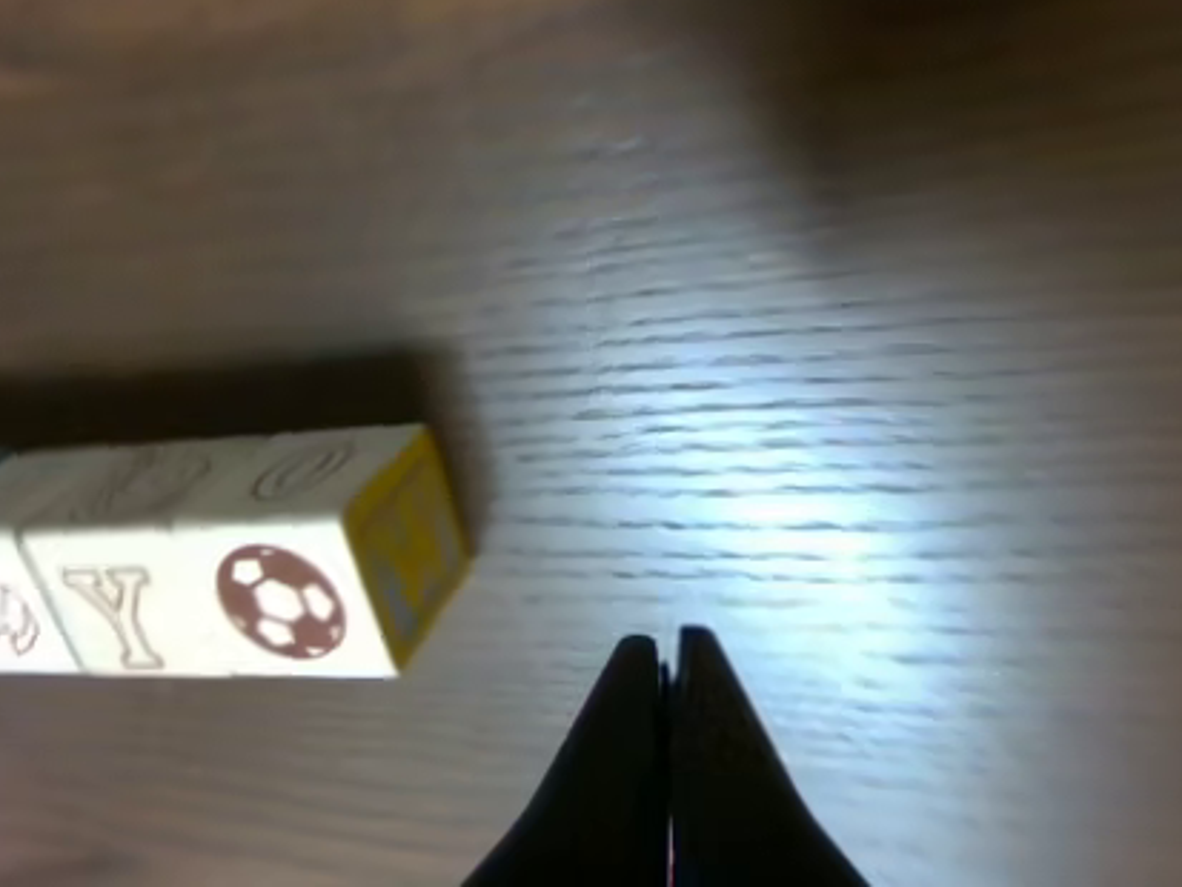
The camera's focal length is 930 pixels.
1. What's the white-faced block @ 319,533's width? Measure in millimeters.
41 mm
